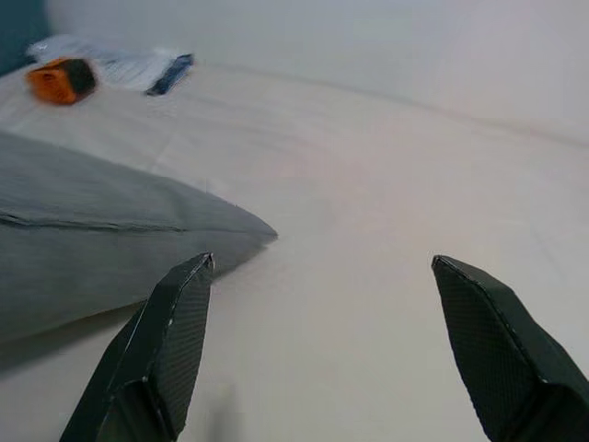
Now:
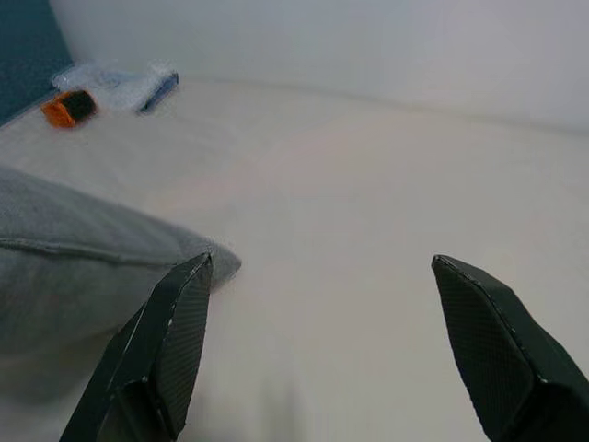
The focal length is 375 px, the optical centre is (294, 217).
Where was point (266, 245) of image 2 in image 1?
[370, 230]
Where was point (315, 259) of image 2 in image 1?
[429, 244]
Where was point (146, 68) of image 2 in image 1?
[147, 48]
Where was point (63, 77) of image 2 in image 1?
[40, 47]
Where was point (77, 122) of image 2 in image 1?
[77, 97]
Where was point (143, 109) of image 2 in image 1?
[152, 89]
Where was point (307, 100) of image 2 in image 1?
[338, 92]
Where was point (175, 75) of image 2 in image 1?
[186, 56]
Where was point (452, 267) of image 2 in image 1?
on the gripper
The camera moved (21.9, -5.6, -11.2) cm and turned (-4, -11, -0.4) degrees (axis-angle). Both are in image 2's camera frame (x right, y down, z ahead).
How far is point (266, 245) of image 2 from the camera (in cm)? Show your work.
Same point in image 1: (370, 230)
Lens distortion: small
Without the rotation = (370, 230) rotated by (4, 11, 0.4) degrees = (449, 205)
Parallax in x = 449 - 266 = 183 px
Pixels from centre = 449 - 294 = 155 px
Depth = (focal length * move right - pixels from centre * move ahead) / parallax = (375 * 21.9 - 155 * (-11.2)) / 183 = (8212.5 - (-1736)) / 183 = 9948.5 / 183 = 54.4 cm
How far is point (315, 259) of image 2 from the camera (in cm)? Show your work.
Same point in image 1: (429, 244)
Lens distortion: small
Without the rotation = (429, 244) rotated by (4, 11, 0.4) degrees = (517, 220)
Parallax in x = 517 - 315 = 202 px
Pixels from centre = 517 - 294 = 223 px
Depth = (focal length * move right - pixels from centre * move ahead) / parallax = (375 * 21.9 - 223 * (-11.2)) / 202 = (8212.5 - (-2497.6)) / 202 = 10710.1 / 202 = 53.0 cm
